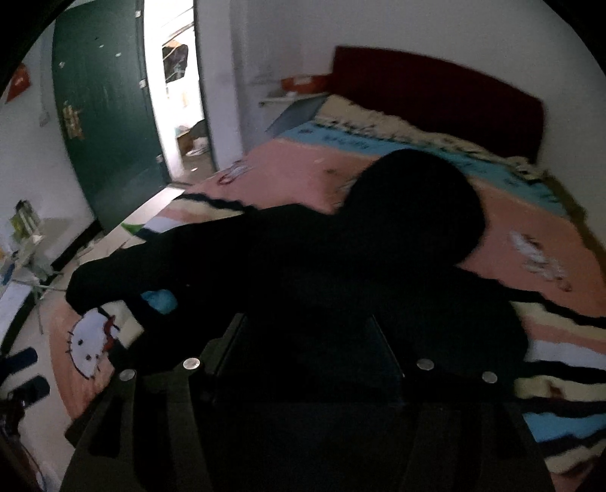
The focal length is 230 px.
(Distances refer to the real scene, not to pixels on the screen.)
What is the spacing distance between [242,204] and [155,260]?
0.833ft

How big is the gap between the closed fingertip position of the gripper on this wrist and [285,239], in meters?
0.256

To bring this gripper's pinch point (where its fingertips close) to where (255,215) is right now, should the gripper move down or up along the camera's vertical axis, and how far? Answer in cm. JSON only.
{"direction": "up", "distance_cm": 11.4}

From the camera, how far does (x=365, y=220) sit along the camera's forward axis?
1.358 ft

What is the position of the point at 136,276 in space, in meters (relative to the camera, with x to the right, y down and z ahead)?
(-0.323, 0.033, 0.353)

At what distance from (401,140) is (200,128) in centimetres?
212.7

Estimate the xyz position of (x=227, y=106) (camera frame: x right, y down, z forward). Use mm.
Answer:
(-459, -867, 1070)

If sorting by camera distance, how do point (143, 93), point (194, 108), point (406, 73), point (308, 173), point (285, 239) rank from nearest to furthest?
point (285, 239) → point (308, 173) → point (406, 73) → point (143, 93) → point (194, 108)

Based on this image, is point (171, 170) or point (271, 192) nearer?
point (271, 192)

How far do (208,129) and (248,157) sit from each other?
0.706 m

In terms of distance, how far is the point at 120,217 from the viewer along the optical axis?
1.451 m

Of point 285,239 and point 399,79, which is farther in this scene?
point 399,79

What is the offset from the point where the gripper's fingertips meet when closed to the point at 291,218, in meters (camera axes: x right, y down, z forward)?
(-0.031, -0.106, 0.275)

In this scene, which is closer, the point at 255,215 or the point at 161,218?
the point at 255,215

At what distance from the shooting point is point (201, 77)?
0.962 meters

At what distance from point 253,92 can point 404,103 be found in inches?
36.19

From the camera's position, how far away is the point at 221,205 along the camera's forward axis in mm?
547

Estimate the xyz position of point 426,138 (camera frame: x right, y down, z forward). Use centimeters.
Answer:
(66.3, -67.5, 106.2)

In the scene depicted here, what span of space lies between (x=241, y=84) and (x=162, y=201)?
1.169m

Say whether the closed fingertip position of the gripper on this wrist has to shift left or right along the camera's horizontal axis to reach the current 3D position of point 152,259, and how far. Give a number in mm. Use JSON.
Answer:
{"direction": "left", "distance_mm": 288}

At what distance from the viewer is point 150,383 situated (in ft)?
0.203

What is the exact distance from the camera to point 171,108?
2018mm

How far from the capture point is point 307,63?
127.3 cm

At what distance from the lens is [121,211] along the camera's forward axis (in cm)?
144.0

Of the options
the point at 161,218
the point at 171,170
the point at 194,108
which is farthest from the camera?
the point at 194,108

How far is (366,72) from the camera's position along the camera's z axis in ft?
3.632

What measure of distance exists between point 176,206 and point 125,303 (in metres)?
0.335
